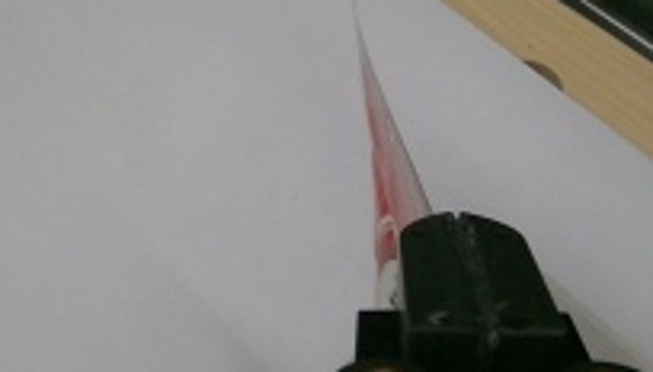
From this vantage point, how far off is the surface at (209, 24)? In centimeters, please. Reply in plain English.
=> The surface at (209, 24) is at a depth of 52.5 cm.
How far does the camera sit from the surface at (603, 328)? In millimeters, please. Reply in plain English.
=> Relative to the camera, the surface at (603, 328) sits at a depth of 391 mm.
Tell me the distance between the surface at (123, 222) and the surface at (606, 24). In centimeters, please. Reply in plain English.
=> A straight line from the surface at (123, 222) to the surface at (606, 24) would be 129.0 cm long.
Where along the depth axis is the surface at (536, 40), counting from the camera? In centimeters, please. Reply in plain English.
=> In camera coordinates, the surface at (536, 40) has a depth of 53.5 cm.
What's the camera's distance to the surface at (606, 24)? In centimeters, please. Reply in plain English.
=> The z-distance from the camera to the surface at (606, 24) is 144.8 cm.
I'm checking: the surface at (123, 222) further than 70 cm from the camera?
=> No.
